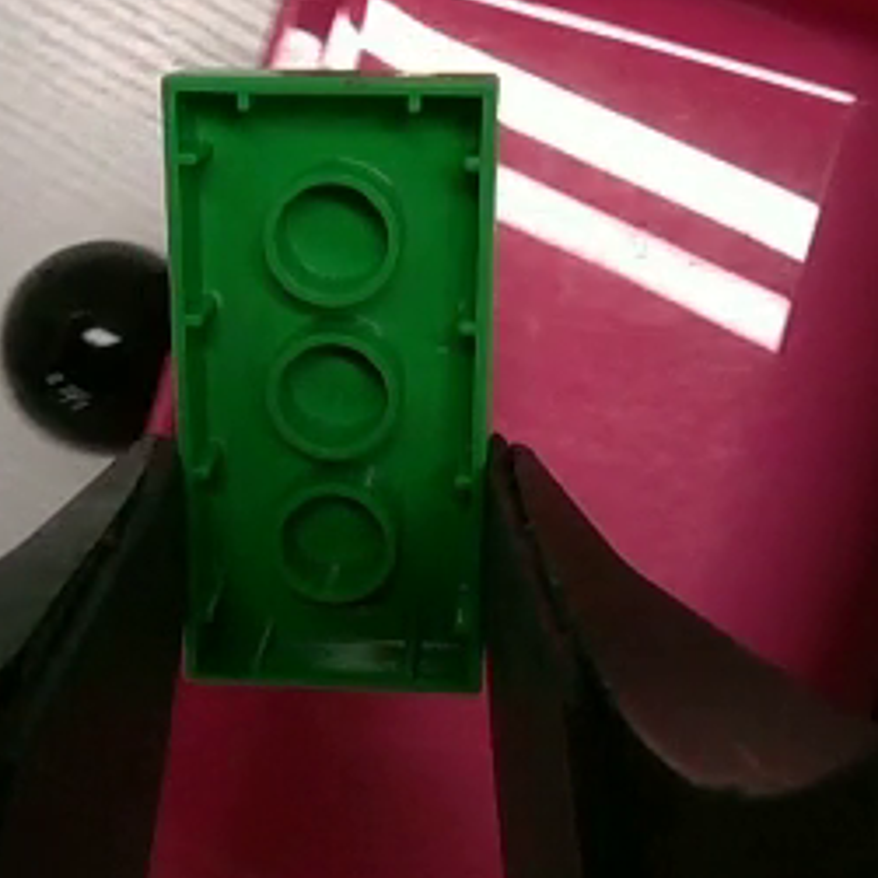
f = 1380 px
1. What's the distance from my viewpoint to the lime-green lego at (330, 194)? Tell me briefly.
Estimated at 13.3 cm.
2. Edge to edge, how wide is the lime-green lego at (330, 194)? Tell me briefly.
The lime-green lego at (330, 194): about 3.1 cm.
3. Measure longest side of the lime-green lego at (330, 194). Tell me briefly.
I'd say 6.1 cm.
